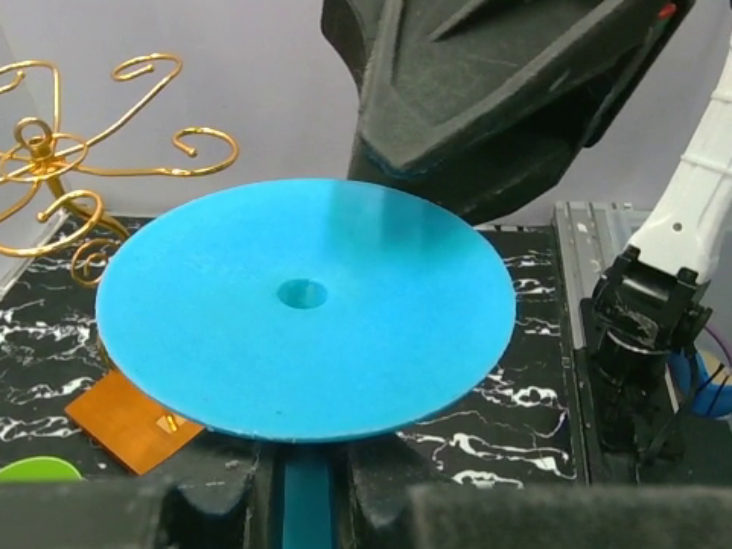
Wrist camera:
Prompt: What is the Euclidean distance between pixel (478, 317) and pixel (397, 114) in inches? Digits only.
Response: 1.7

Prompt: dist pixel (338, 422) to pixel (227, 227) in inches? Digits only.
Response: 2.1

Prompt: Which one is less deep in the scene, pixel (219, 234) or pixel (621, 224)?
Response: pixel (219, 234)

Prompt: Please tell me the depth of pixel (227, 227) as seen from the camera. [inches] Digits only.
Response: 4.7

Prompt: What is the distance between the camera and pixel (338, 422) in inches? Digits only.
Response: 3.3

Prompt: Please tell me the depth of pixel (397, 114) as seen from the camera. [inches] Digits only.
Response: 4.6

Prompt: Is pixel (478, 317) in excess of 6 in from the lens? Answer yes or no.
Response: no

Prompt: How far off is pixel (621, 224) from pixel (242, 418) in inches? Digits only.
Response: 31.6

